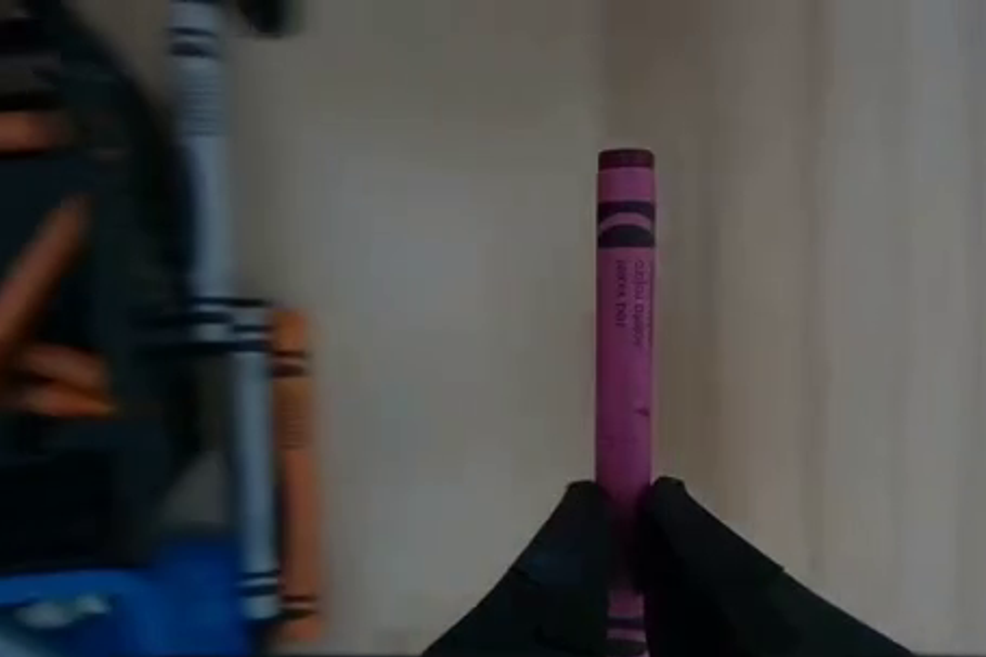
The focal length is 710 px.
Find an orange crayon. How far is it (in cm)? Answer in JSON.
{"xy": [293, 387], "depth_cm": 16.6}
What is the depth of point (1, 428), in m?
0.168
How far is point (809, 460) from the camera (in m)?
0.175
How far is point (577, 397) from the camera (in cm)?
17.3
